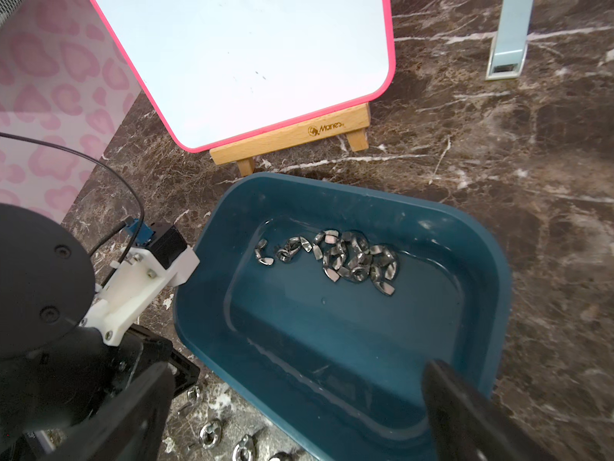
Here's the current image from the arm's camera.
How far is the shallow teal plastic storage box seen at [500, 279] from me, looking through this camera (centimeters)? About 15.2 centimeters from the camera.
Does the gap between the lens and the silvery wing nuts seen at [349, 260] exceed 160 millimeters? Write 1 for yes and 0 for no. 1
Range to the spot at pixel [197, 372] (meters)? Looks like 0.237 meters.
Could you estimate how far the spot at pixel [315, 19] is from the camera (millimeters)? Its depth is about 230 millimeters.
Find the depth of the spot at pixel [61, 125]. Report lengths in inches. About 21.3 inches.
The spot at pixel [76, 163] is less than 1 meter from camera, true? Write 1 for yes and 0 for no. 1
